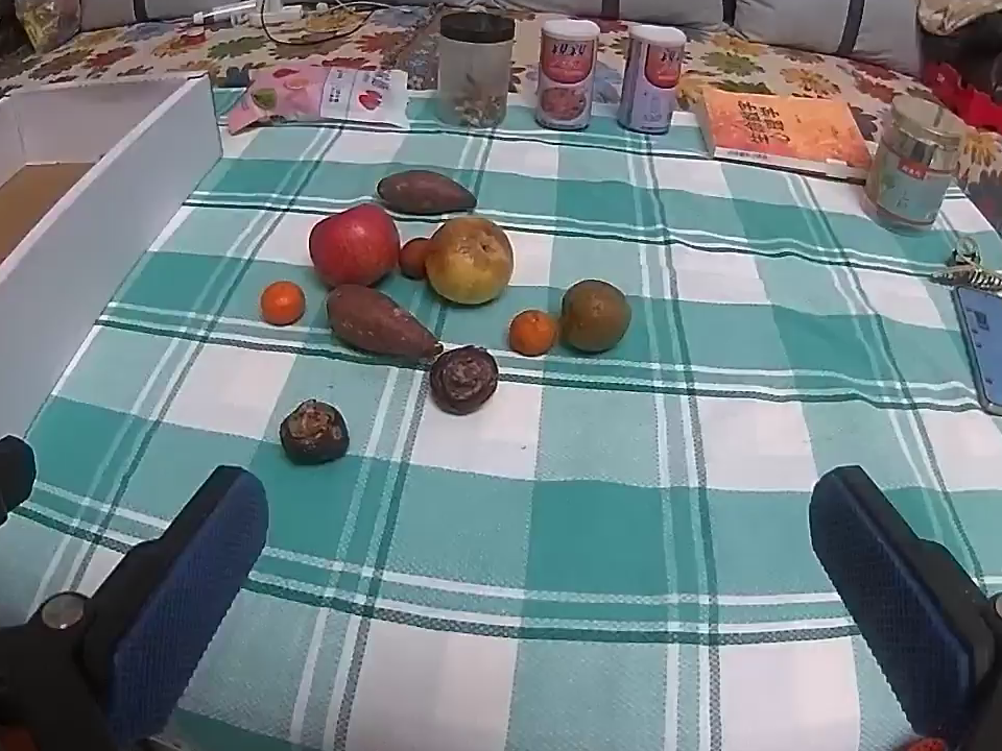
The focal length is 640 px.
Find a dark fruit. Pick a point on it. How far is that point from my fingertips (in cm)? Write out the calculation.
Where the fingertips would meet: at (539, 461), depth: about 12.9 cm
Dark fruit: at (312, 431), depth: about 34.6 cm
Ahead = object depth - fingertip depth = 34.6 - 12.9 = 21.7 cm
Right of the fingertips: about -12.8 cm
Down from the fingertips: about 4.7 cm
Total distance = sqrt(ahead^2 + right^2 + down^2) = sqrt(21.7^2 + (-12.8)^2 + 4.7^2) = 25.6 cm
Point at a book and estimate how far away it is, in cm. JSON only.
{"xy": [787, 131], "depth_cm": 71.0}
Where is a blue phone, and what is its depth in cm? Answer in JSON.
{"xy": [999, 352], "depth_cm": 45.0}
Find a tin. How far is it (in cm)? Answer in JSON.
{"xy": [911, 163], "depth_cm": 56.1}
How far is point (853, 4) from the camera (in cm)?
129.3
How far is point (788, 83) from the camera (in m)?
1.17
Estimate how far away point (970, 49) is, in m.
1.19
